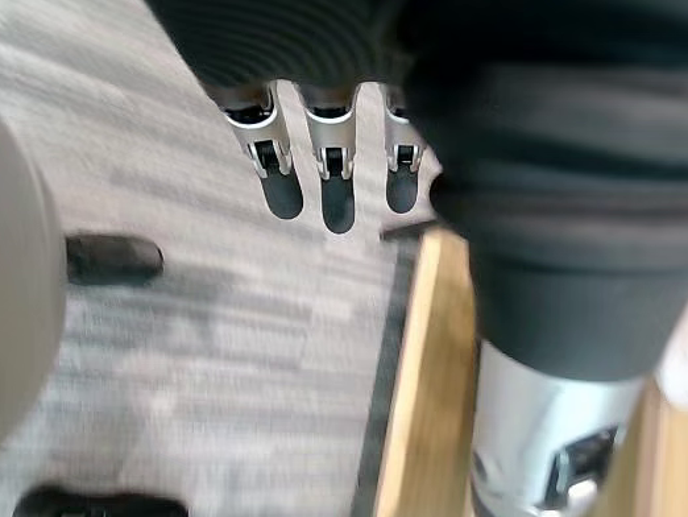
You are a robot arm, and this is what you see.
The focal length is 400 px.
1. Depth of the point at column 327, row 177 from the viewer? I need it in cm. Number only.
15.5
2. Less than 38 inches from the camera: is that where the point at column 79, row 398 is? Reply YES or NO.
YES
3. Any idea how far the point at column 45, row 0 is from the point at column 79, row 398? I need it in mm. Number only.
480
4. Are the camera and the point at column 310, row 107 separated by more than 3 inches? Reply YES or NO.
YES
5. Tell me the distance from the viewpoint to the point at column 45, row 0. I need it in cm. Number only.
51.0
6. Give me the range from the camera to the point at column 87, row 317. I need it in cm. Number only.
50.5
